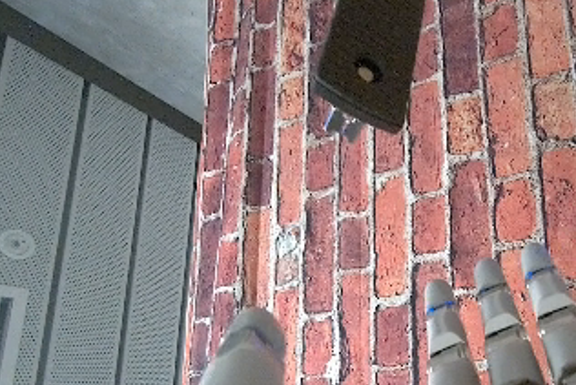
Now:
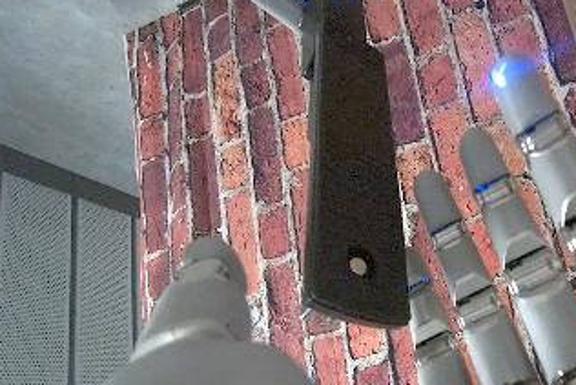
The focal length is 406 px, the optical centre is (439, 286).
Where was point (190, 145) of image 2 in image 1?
[254, 72]
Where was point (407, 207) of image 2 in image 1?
[450, 157]
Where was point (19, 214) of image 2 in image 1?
[101, 123]
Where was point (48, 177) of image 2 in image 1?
[129, 95]
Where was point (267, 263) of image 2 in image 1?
[309, 195]
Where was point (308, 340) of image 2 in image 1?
[338, 273]
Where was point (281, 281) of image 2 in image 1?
[321, 214]
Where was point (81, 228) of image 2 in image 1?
[152, 146]
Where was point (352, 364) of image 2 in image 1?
[375, 301]
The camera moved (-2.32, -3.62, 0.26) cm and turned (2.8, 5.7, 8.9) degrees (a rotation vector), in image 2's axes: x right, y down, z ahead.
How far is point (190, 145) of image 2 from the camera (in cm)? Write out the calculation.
Match in image 1: (254, 72)
Lens distortion: small, but non-square pixels can throw off triangulation
Depth ≈ 81.5 cm
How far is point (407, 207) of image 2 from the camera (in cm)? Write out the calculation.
Match in image 1: (450, 157)
Lens distortion: small, but non-square pixels can throw off triangulation
Depth ≈ 65.0 cm
